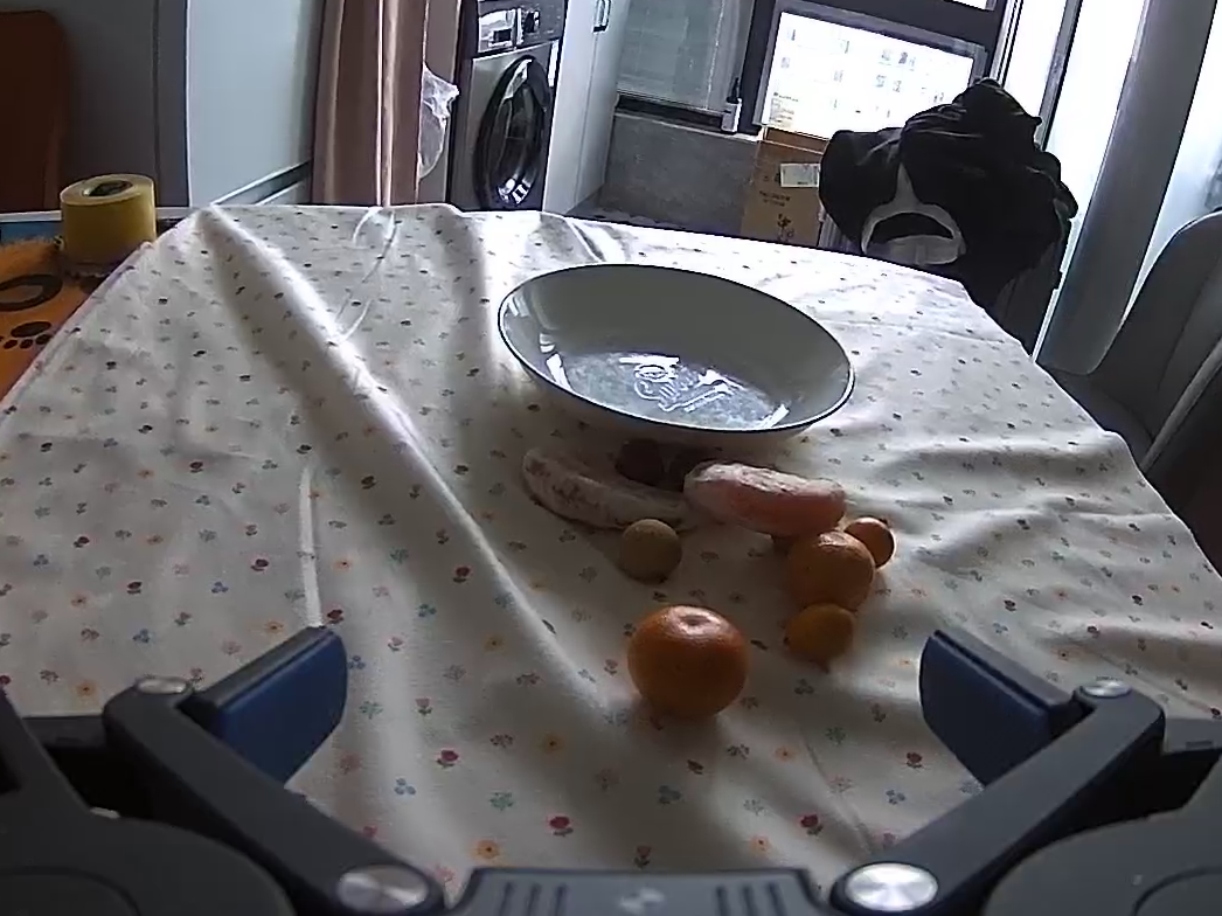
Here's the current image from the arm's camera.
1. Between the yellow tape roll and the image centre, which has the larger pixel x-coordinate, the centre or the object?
the centre
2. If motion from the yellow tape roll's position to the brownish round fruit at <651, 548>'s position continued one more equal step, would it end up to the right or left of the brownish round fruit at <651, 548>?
right
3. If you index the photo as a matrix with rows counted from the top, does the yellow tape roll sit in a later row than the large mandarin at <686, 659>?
no
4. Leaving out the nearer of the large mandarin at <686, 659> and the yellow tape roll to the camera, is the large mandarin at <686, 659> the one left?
no
